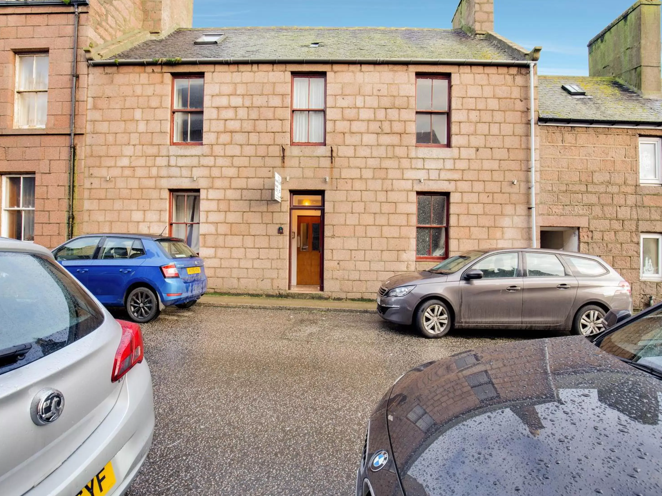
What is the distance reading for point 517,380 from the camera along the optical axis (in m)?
1.77

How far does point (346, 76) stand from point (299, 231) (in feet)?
15.4

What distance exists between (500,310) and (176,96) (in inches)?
409

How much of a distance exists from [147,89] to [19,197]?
16.5ft

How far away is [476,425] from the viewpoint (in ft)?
4.80

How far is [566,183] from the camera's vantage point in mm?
10006

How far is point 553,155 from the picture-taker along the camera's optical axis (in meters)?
10.0

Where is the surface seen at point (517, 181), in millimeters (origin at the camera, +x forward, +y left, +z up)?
(9947, -5203, 1870)

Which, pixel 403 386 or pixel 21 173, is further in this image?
pixel 21 173

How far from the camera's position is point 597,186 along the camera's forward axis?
10.0 m

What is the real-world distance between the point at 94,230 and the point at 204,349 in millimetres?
7511

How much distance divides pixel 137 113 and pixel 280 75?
4313mm

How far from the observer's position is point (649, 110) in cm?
1042

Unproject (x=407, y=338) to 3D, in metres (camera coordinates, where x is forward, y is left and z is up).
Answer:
(6.05, -1.30, -1.54)

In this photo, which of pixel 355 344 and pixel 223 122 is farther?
pixel 223 122

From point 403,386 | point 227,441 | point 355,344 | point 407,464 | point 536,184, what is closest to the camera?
point 407,464

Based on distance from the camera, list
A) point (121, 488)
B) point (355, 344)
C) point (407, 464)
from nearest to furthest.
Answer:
point (407, 464), point (121, 488), point (355, 344)

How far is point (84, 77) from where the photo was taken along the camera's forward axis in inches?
411

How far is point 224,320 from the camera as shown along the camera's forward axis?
7.23 meters

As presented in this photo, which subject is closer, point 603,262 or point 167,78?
point 603,262

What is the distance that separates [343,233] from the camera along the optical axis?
10.1 m

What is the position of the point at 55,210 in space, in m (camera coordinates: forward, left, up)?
(10.38, 7.95, 1.09)

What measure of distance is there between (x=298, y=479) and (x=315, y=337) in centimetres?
369
